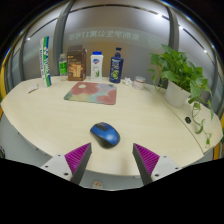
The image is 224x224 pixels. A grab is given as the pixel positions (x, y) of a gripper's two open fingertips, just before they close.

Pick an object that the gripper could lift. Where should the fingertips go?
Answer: [[95, 147], [118, 130]]

